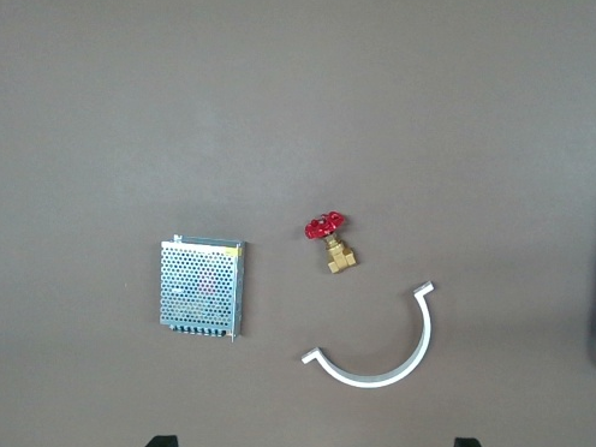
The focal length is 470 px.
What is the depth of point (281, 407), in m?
0.66
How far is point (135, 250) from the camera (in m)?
0.63
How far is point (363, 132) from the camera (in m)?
0.59
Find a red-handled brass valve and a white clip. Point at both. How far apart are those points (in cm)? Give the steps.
Red-handled brass valve: at (321, 227), depth ~ 57.6 cm
White clip: at (374, 381), depth ~ 62.5 cm
Difference in the image plane ~ 21.1 cm
Depth difference = 62.5 - 57.6 = 4.9 cm
Total distance = sqrt(difference in the image plane**2 + depth difference**2) = sqrt(21.1**2 + 4.9**2) = 21.7 cm
